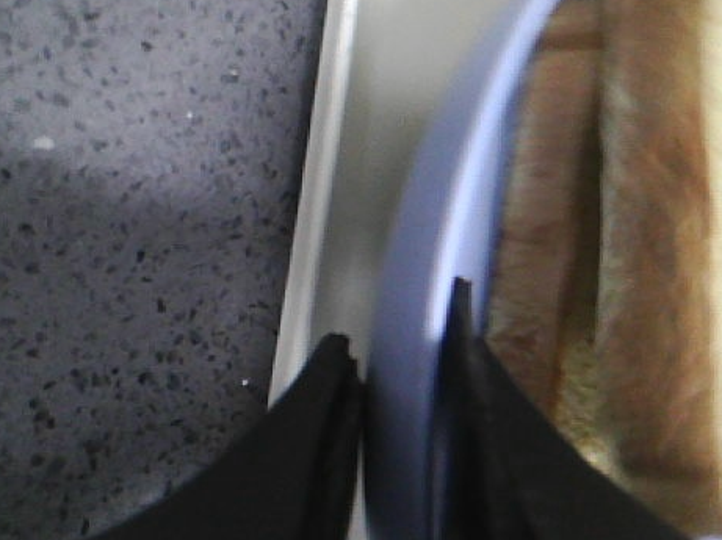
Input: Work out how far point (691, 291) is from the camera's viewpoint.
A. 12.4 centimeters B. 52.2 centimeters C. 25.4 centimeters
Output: A.
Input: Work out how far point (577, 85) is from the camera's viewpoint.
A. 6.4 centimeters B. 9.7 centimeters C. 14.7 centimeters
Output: C.
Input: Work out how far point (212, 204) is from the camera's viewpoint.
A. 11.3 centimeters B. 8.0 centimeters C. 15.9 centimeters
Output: C.
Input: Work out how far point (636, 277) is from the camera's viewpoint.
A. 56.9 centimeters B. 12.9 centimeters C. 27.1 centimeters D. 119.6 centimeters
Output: B.
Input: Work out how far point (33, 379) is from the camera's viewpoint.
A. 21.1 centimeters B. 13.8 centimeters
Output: B.
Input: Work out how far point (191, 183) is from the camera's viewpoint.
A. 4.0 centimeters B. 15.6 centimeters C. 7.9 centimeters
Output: B.
